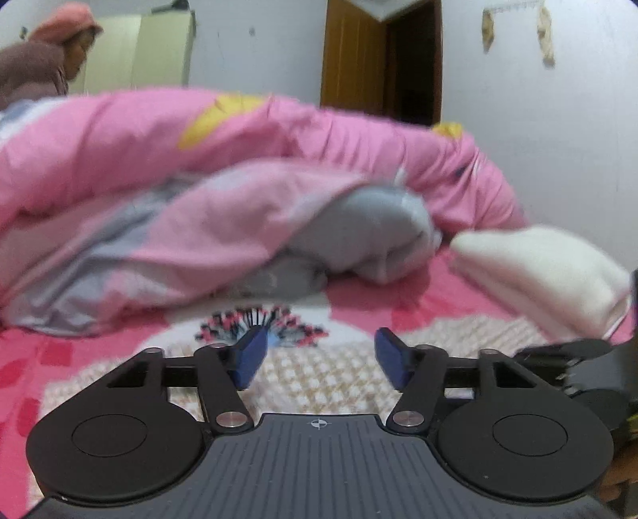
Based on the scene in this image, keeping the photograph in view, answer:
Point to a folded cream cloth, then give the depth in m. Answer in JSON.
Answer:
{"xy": [550, 272], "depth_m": 0.297}

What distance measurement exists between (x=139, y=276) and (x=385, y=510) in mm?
301

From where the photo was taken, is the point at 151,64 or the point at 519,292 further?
the point at 151,64

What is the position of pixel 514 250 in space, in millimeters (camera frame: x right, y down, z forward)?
(270, -16, 352)

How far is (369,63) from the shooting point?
6.748ft

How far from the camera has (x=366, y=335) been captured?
0.30 m

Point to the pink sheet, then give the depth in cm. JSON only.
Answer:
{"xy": [359, 300], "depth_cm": 37.1}

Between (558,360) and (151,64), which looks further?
(151,64)

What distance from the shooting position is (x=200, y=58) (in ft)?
5.87

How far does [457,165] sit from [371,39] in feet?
7.20

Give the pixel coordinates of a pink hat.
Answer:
(62, 24)

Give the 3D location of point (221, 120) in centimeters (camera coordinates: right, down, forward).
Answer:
(-12.1, -17.5, 32.5)

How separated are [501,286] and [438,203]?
0.769 feet

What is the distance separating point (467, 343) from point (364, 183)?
193mm

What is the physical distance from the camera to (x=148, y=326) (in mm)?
280

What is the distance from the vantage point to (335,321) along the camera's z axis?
0.33 m

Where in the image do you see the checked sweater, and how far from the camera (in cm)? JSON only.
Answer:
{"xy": [319, 375], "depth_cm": 18.5}

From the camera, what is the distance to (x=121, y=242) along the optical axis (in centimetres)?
26.7

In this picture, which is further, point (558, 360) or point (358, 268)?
point (358, 268)

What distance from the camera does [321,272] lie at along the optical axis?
38.8cm

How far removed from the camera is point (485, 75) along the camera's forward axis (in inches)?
50.38
